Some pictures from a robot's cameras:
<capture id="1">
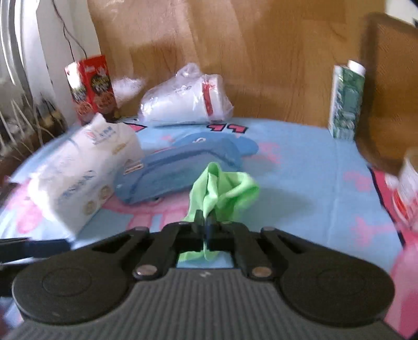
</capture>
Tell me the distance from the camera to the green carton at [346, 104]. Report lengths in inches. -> 9.1
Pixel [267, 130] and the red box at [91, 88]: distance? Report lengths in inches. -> 16.4
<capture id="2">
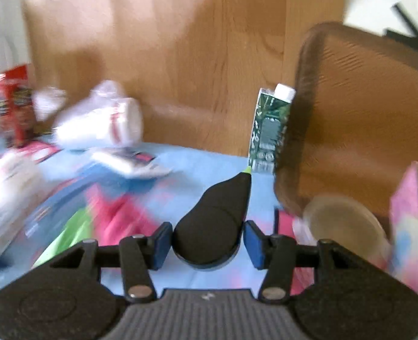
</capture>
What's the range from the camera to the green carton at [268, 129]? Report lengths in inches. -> 12.8
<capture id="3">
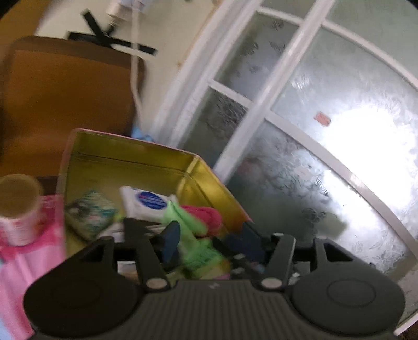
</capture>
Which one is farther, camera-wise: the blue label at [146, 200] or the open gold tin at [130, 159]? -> open gold tin
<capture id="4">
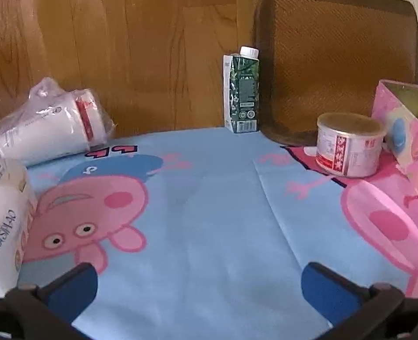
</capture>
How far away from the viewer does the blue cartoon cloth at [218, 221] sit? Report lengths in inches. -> 11.1
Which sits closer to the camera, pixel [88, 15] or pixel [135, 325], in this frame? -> pixel [135, 325]
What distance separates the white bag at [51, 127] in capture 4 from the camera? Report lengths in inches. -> 16.0
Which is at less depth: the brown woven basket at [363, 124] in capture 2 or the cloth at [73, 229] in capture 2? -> cloth
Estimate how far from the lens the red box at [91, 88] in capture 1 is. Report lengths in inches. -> 15.4
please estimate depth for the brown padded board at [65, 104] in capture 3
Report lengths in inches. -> 10.9
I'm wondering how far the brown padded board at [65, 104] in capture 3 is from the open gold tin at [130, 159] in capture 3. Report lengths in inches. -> 7.6
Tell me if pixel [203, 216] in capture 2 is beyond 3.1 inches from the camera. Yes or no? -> yes
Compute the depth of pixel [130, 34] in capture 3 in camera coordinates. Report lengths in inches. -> 12.0
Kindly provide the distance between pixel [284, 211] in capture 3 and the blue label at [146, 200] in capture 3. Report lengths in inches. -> 11.1
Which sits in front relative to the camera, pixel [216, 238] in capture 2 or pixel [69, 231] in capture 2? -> pixel [216, 238] in capture 2
